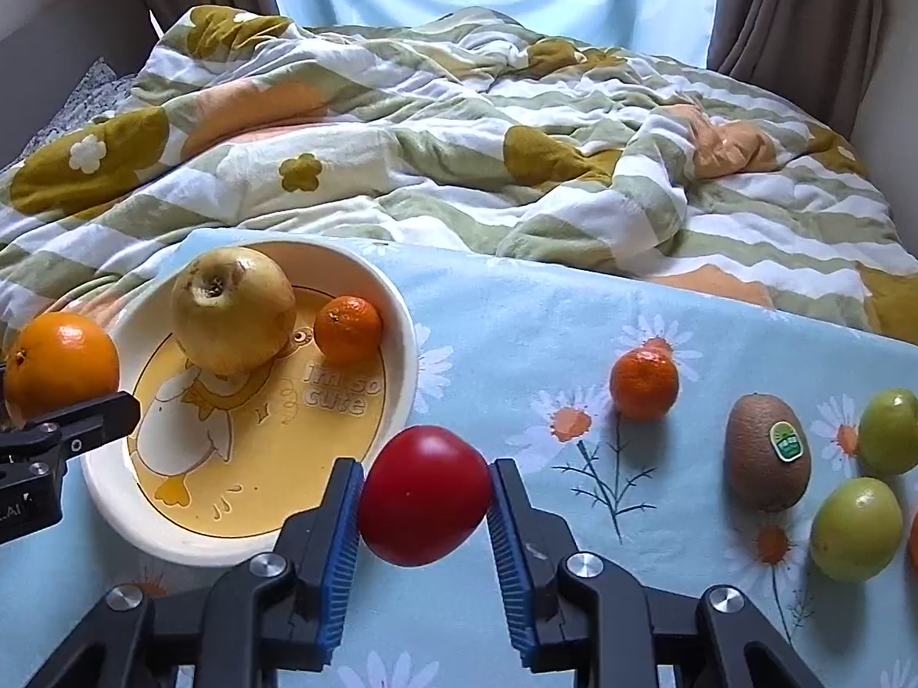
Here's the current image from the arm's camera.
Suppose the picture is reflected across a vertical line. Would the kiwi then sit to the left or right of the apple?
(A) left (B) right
A
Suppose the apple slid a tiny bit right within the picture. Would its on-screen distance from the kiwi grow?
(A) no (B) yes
A
